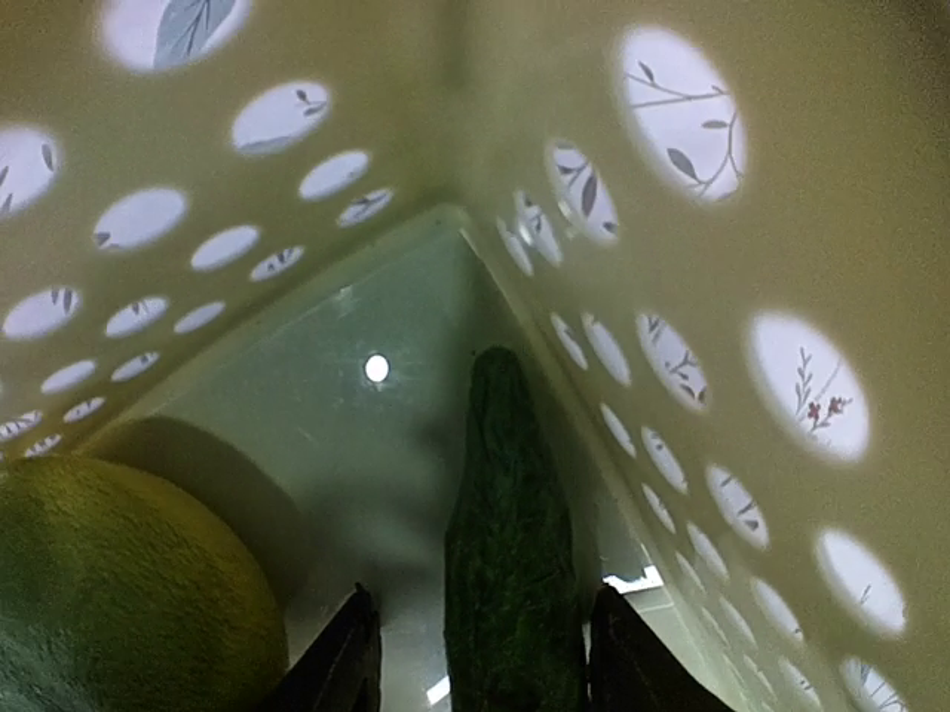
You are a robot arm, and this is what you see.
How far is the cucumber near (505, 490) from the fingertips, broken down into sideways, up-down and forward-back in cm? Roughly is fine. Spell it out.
zero centimetres right; three centimetres up; zero centimetres forward
